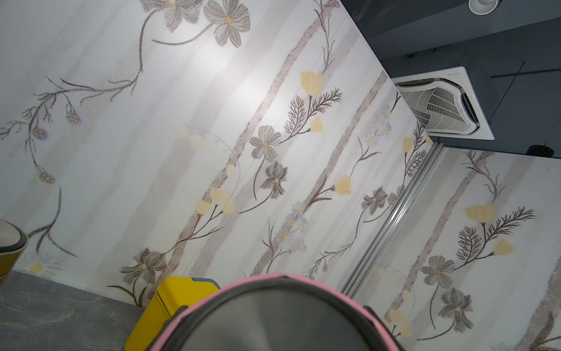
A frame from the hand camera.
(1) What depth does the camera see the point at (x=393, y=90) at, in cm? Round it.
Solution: 84 cm
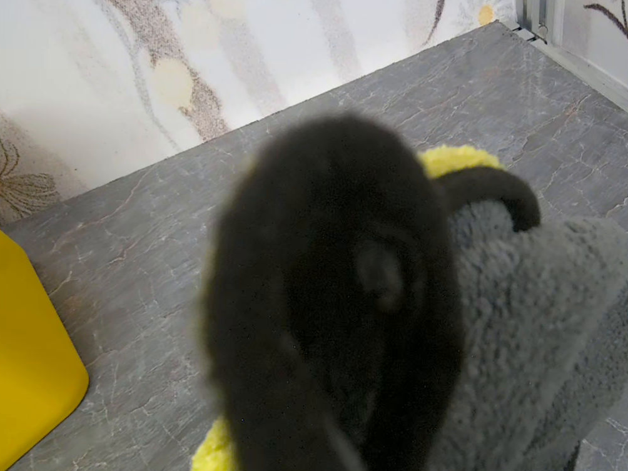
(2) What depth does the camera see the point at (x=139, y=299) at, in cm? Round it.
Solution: 35 cm
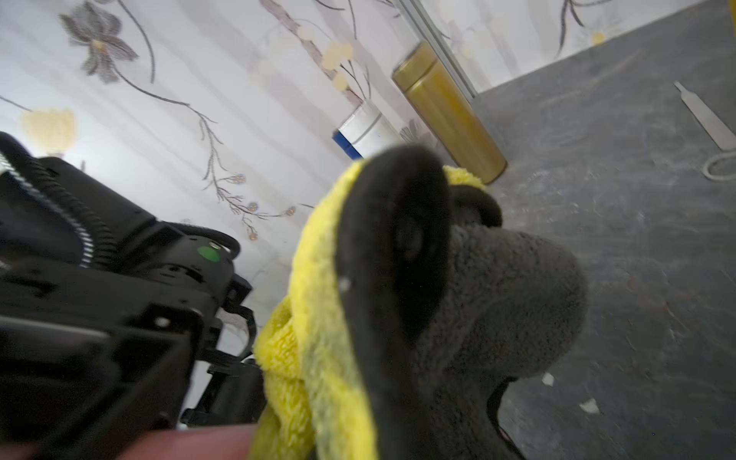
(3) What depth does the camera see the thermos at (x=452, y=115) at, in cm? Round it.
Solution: 36 cm
